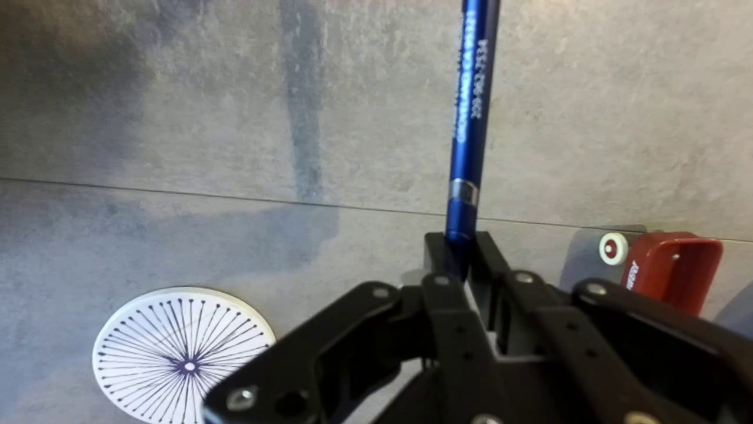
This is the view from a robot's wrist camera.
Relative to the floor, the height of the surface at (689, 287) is 0.037 meters.
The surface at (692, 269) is 0.034 meters above the floor.
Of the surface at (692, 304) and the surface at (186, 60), the surface at (186, 60) is lower.
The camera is 0.227 meters above the floor.
